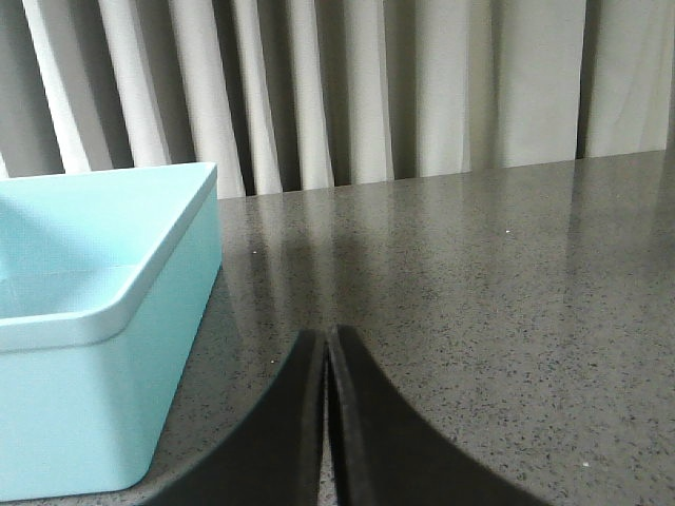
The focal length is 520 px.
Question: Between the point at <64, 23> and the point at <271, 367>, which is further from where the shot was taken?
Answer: the point at <64, 23>

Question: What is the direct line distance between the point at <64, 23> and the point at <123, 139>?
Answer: 16.5 centimeters

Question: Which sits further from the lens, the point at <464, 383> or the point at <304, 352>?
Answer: the point at <464, 383>

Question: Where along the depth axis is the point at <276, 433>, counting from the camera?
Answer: 7.2 centimeters

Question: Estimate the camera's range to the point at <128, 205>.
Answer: 51.2 centimeters

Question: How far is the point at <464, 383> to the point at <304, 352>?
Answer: 24.6 centimeters

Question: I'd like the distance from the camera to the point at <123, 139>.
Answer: 75.7 centimeters

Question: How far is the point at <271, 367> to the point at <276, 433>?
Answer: 29.0 centimeters

